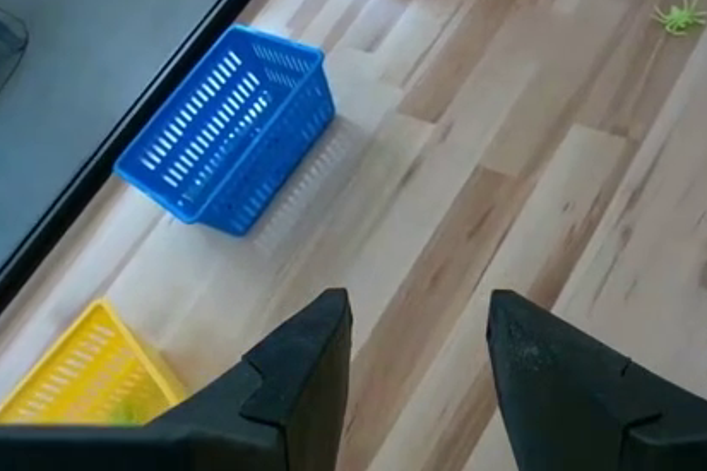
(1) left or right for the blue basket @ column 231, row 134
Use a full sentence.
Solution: Relative to the end effector, the blue basket @ column 231, row 134 falls on the left.
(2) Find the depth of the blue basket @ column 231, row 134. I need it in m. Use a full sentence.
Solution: Along the camera's viewing axis, the blue basket @ column 231, row 134 is 0.476 meters out.
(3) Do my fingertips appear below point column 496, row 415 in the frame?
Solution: No.
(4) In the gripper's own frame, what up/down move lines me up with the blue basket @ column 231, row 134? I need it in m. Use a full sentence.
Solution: The up/down offset of the blue basket @ column 231, row 134 from the tool axis, in the gripper frame, is 0.037 meters down.
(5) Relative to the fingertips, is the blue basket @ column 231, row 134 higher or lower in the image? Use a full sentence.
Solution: In the image, the blue basket @ column 231, row 134 appears higher than the fingertips.
